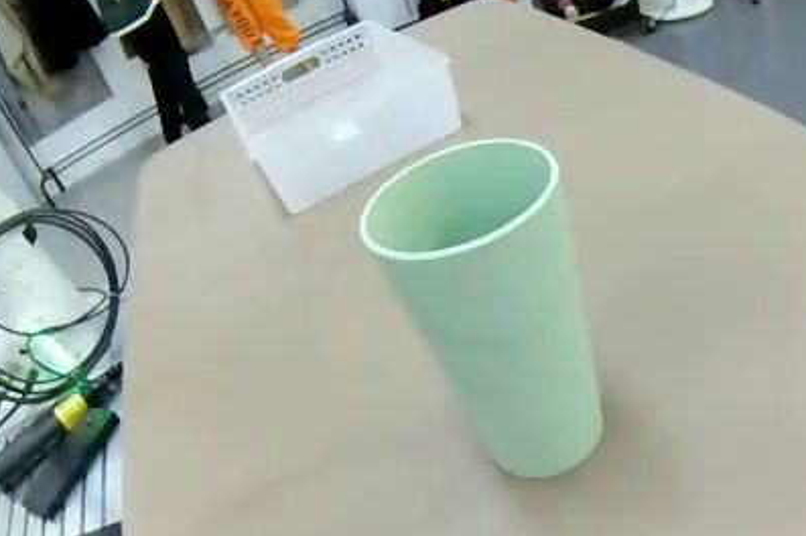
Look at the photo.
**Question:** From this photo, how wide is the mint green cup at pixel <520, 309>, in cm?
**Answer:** 7.0 cm

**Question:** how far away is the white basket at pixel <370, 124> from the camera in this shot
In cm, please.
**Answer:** 65.1 cm

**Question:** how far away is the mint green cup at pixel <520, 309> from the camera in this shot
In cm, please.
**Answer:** 29.7 cm

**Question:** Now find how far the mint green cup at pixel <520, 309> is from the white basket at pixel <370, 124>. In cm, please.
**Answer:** 42.0 cm

